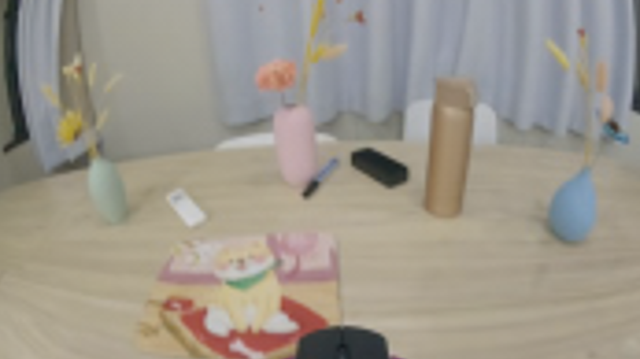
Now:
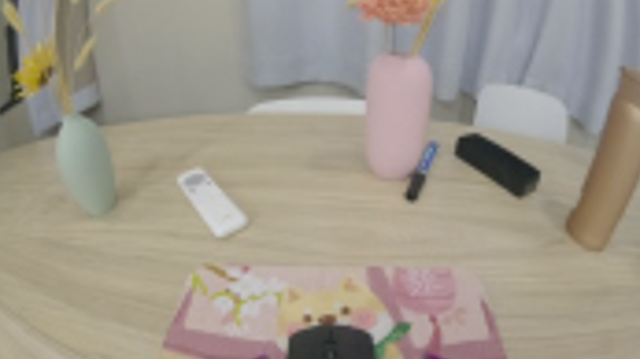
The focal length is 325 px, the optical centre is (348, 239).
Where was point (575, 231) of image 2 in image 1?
[429, 205]
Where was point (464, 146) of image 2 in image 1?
[356, 158]
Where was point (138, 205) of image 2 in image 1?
[142, 215]
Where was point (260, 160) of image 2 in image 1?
[219, 182]
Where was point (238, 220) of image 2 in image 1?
[201, 217]
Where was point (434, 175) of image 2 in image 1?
[330, 181]
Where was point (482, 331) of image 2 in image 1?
[326, 263]
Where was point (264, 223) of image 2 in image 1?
[216, 218]
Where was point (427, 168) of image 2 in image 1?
[323, 177]
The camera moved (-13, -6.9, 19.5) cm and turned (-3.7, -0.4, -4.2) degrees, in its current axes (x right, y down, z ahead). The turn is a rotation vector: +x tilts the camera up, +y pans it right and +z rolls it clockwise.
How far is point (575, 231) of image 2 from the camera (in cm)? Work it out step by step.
Same point in image 1: (429, 205)
Lens distortion: too large to triangulate
Estimated depth: about 31.0 cm
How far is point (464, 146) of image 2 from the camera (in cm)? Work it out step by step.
Same point in image 1: (356, 158)
Lens distortion: too large to triangulate
Estimated depth: about 41.6 cm
